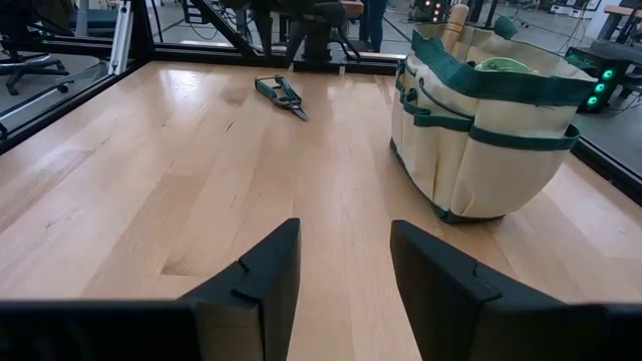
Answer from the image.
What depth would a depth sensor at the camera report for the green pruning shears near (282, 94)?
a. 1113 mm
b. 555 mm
b. 555 mm

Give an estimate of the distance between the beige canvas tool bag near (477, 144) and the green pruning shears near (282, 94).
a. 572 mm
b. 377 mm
b. 377 mm

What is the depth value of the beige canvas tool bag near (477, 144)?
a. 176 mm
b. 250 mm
b. 250 mm

